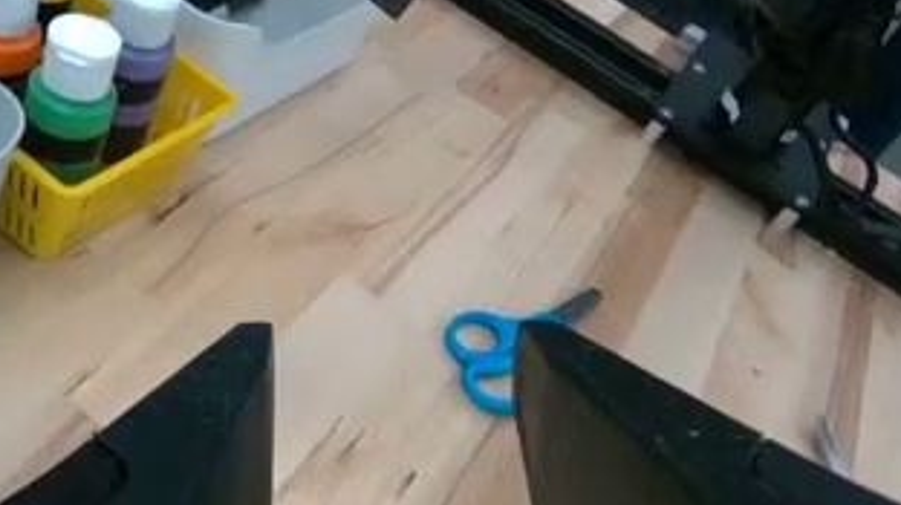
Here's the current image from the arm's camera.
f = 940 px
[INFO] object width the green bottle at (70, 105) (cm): 3
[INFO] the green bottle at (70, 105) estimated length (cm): 6
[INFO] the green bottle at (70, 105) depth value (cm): 35
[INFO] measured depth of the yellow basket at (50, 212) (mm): 362
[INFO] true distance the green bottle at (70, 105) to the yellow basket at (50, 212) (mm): 43
